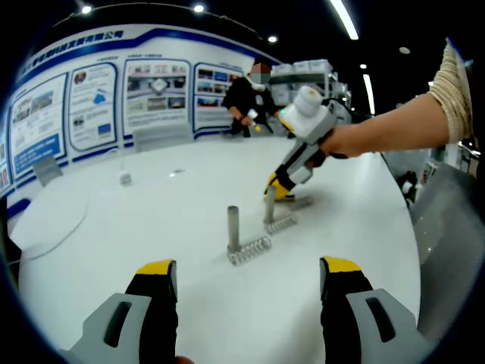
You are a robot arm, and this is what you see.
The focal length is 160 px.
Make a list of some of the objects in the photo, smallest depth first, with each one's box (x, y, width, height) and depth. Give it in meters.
metal cylinder: [227, 206, 14, 47]; 0.178 m
metal spring: [227, 237, 44, 28]; 0.181 m
metal cylinder: [264, 186, 12, 38]; 0.218 m
metal spring: [264, 214, 33, 21]; 0.227 m
gray chair: [133, 124, 60, 28]; 0.874 m
white storage bin: [308, 59, 25, 15]; 1.629 m
white storage bin: [293, 61, 17, 12]; 1.917 m
white storage bin: [272, 64, 22, 11]; 2.148 m
white storage bin: [273, 90, 19, 16]; 2.481 m

